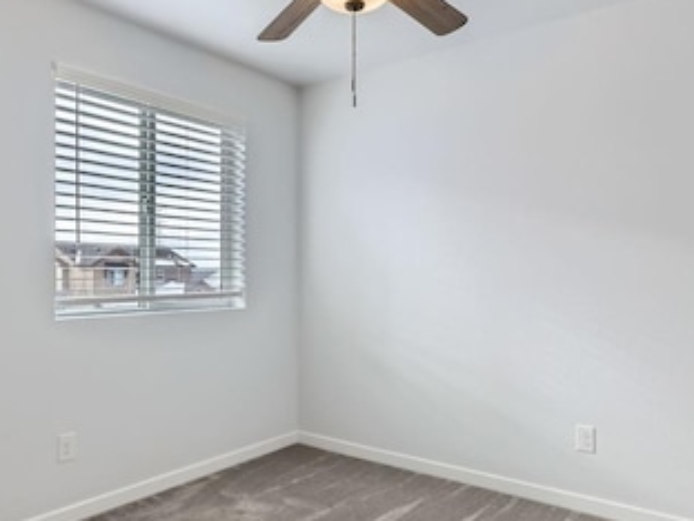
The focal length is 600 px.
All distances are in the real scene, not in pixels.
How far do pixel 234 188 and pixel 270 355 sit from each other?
1.08m

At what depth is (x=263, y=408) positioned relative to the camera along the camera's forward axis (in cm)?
377

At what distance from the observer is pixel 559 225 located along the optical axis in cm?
301

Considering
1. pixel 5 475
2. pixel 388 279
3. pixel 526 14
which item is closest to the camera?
pixel 5 475

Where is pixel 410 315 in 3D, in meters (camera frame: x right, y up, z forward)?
(0.37, -0.32, 3.53)

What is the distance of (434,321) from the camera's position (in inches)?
135

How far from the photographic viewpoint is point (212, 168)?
11.4 ft

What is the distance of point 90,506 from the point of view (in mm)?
2785

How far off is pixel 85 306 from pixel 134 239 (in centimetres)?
42

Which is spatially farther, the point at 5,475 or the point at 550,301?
the point at 550,301

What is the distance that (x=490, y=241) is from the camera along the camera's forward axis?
10.6 feet

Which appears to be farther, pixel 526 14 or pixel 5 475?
pixel 526 14

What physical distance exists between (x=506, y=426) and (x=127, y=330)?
6.57ft

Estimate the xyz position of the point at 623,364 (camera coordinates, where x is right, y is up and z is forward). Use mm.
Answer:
(1280, -482, 2827)

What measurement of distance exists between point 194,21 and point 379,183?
137 centimetres

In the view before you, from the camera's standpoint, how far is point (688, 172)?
2676mm

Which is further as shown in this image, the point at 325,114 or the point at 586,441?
the point at 325,114

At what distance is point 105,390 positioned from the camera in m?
2.88

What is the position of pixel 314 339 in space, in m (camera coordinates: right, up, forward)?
(-0.22, -0.52, 3.97)

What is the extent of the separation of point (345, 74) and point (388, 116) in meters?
0.43

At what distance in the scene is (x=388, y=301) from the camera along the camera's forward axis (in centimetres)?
362

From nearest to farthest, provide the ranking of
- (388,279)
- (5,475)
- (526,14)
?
(5,475), (526,14), (388,279)

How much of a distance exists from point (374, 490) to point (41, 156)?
7.57 ft
